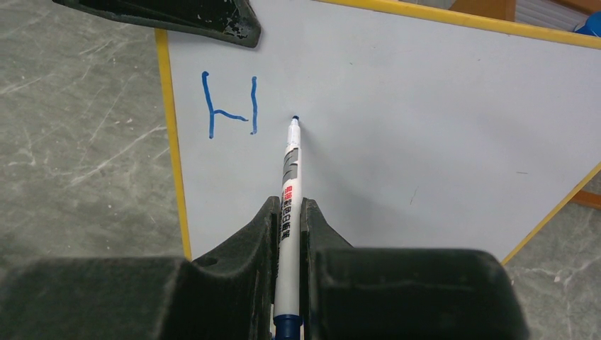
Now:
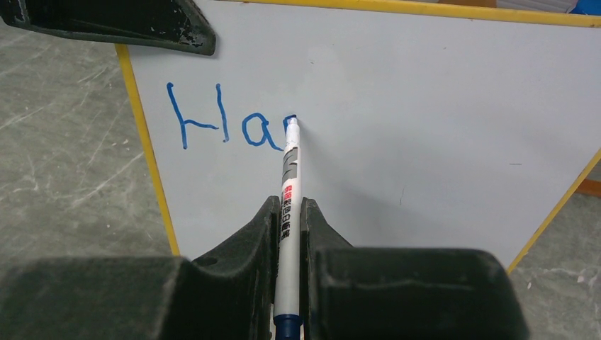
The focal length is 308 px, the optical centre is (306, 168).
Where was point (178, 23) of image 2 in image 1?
[226, 13]
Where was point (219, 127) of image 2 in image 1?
[248, 120]
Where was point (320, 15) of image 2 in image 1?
[367, 17]
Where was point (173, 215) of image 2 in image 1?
[189, 201]
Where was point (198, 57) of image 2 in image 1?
[238, 48]
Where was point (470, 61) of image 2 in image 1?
[499, 74]
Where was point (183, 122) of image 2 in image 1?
[213, 111]
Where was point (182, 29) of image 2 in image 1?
[229, 19]
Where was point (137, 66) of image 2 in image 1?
[175, 52]
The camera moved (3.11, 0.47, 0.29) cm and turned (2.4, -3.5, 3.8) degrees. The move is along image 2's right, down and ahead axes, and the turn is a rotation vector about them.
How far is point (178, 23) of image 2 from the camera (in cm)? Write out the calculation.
In image 1: (226, 13)
Lens distortion: small
Without the rotation = (226, 13) rotated by (-2.4, 3.5, -3.8) degrees = (238, 36)
Shift in x = 238 - 178 = 60 px
Pixels from centre = 238 - 306 = -68 px
Depth = (focal length * move right - pixels from centre * move ahead) / shift = (308 * 3.11 - (-68) * 0.29) / 60 = (957.88 - (-19.72)) / 60 = 977.6 / 60 = 16.3 cm
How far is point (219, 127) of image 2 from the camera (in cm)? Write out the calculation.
In image 1: (248, 120)
Lens distortion: small
Without the rotation = (248, 120) rotated by (-2.4, 3.5, -3.8) degrees = (265, 137)
Shift in x = 265 - 219 = 46 px
Pixels from centre = 265 - 306 = -41 px
Depth = (focal length * move right - pixels from centre * move ahead) / shift = (308 * 3.11 - (-41) * 0.29) / 46 = (957.88 - (-11.89)) / 46 = 969.77 / 46 = 21.1 cm
